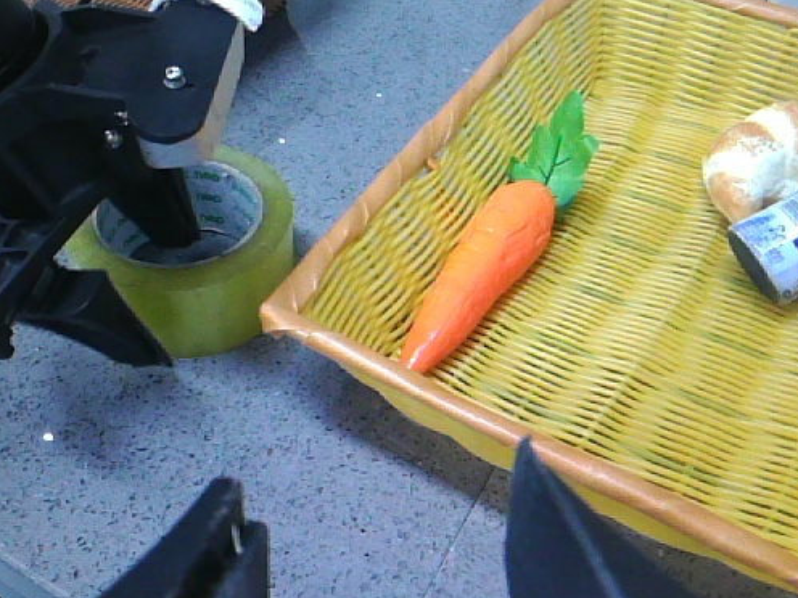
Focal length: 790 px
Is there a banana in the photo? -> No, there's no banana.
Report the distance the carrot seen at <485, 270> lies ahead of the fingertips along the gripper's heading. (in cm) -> 26.3
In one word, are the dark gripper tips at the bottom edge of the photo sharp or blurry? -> Blurry
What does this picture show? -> A black robotic gripper reaches a roll of yellowish tape on a speckled grey surface, beside a yellow woven basket holding a toy-like carrot, a bread item and a small labelled cylinder.
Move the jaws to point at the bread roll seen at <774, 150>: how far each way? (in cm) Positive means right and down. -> [21.5, -0.2]
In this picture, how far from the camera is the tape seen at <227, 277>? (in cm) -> 35.9
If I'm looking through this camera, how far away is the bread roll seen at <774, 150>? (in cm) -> 43.1
